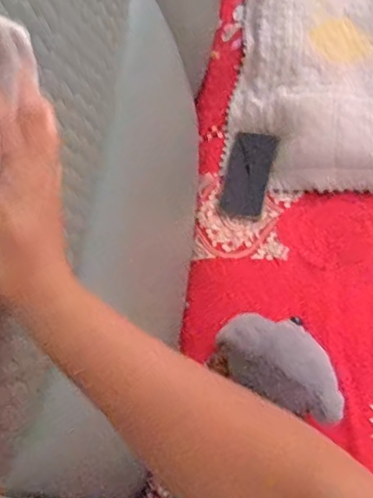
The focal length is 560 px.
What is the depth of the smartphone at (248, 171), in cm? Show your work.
Opposite edges: (258, 133), (235, 219)
Real size across the view ~ 14.8 cm
Size in the image = sqrt((258 - 235)**2 + (219 - 133)**2) = 89 px
Depth = focal length * real size / size in the image = 560 * 14.8 / 89 = 93.1 cm
